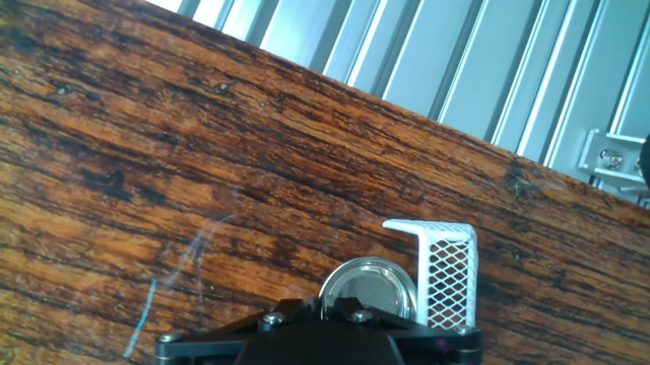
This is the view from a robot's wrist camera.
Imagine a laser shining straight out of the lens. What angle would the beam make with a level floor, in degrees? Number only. 79
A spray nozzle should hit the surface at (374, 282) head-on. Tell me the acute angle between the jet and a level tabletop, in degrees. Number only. 57
